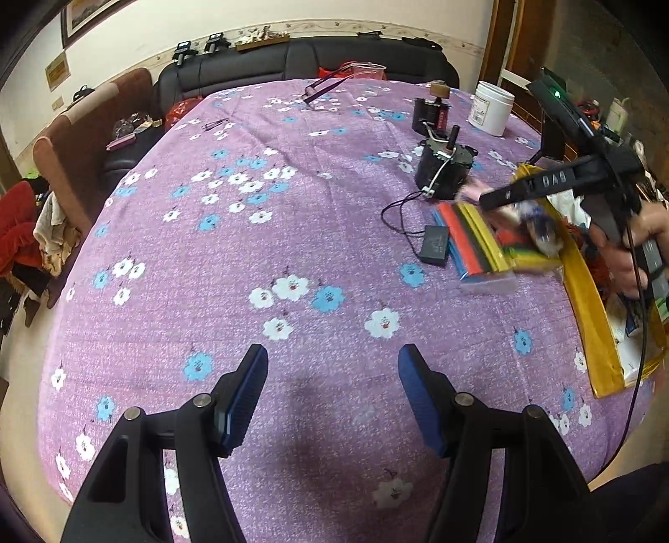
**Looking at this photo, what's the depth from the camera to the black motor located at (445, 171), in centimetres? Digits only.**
23.0

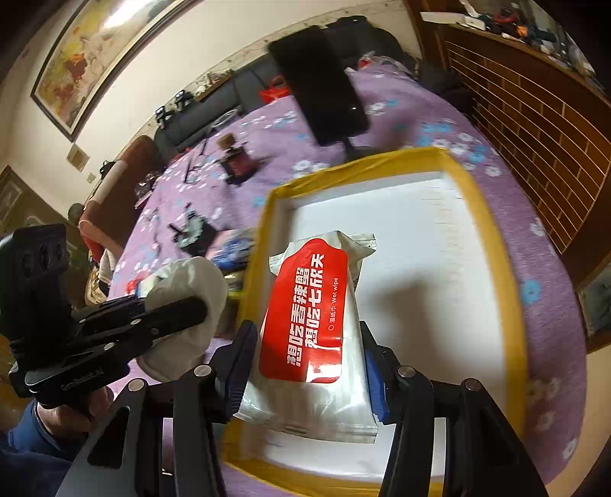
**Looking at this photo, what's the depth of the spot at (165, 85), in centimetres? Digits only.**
118.4

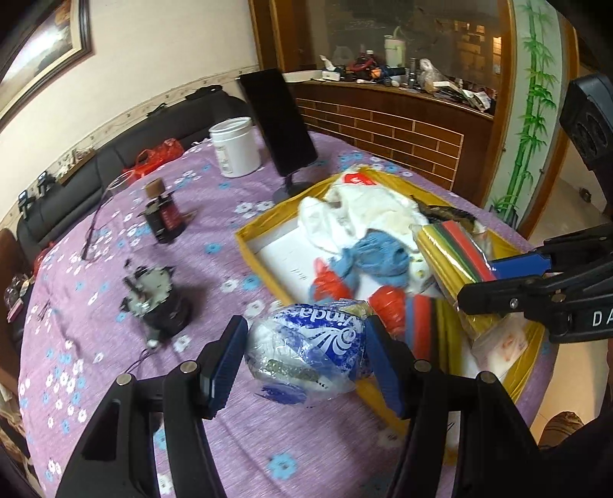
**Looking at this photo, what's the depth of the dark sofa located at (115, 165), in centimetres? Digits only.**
96.0

